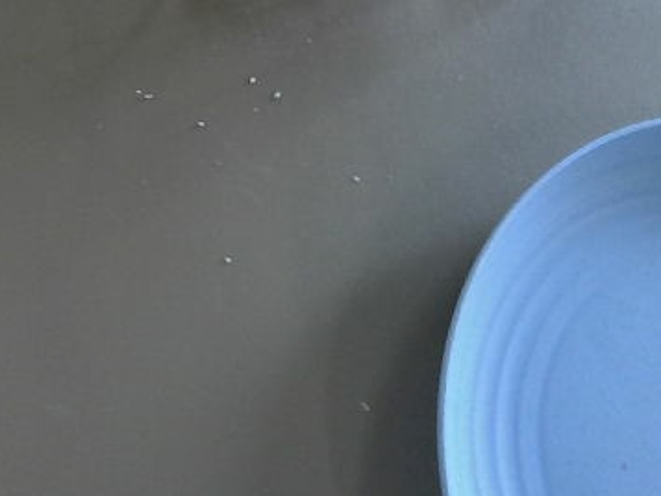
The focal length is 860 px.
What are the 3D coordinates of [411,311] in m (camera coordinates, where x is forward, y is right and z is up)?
(0.302, 0.028, -0.022)

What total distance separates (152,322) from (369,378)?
74 millimetres

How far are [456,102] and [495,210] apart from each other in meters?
0.042

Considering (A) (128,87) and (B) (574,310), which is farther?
(B) (574,310)

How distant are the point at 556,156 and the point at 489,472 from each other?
12.0 centimetres

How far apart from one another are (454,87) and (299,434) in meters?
0.139

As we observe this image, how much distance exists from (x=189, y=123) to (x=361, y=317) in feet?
0.293

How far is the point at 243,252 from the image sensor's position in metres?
0.290

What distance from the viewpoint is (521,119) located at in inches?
12.98

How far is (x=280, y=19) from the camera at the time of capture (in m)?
0.312

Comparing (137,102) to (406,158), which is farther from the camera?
(406,158)

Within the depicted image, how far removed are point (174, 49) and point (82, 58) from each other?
0.033 metres

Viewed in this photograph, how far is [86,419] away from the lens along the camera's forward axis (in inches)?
10.46

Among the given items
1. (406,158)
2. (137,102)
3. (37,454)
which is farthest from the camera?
(406,158)

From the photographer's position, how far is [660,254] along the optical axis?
0.329 meters

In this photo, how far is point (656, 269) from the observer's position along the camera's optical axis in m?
0.328

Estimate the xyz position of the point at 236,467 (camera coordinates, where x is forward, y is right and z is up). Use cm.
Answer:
(27.5, -3.0, -6.9)

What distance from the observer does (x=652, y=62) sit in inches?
13.80

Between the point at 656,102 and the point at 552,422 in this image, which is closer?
the point at 552,422

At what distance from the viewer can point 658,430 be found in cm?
31.3

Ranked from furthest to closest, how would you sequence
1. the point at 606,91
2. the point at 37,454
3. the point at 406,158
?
the point at 606,91, the point at 406,158, the point at 37,454

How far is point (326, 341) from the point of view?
291mm

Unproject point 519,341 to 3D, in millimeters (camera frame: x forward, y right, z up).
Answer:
(304, 64, -32)
